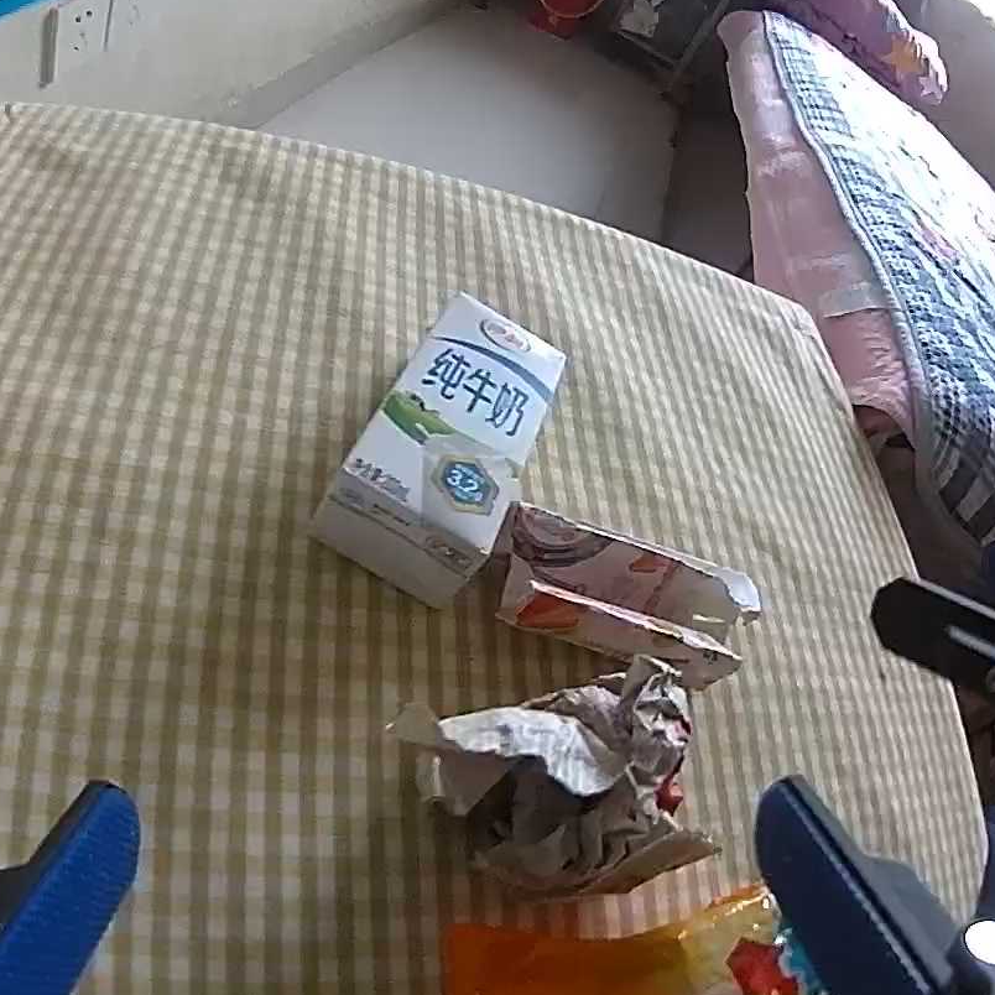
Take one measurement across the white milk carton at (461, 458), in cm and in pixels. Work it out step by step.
True size ≈ 5.2 cm
Edge pixels: (379, 408), (517, 493)
Size in pixels = sqrt((517 - 379)^2 + (493 - 408)^2) = 162 px
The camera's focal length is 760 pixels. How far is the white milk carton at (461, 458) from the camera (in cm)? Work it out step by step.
Depth = focal length * true size / size in pixels = 760 * 5.2 / 162 = 24.4 cm
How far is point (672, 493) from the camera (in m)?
0.33
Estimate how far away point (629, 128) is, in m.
1.68
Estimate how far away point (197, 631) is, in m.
0.22
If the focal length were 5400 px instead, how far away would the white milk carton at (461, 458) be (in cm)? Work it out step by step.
Depth = focal length * true size / size in pixels = 5400 * 5.2 / 162 = 173.3 cm
